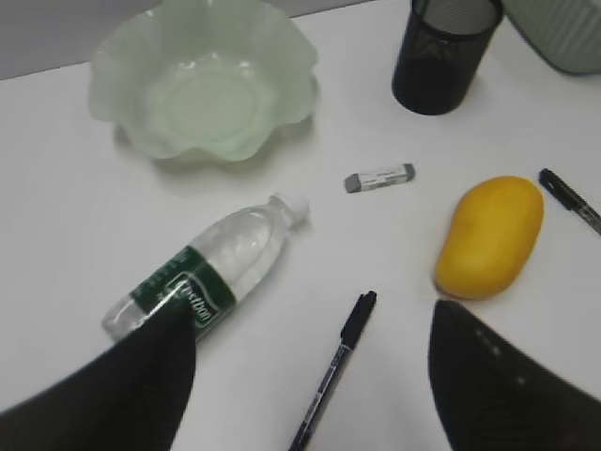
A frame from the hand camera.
Measuring x from the photo's centre, increasing to the left, is the mango's horizontal error negative or positive?
[1] positive [2] negative
Answer:
2
When the gripper slides sideways to push the mango, which side of the gripper trails, left or right, from the camera's view?
[1] right [2] left
Answer:
2
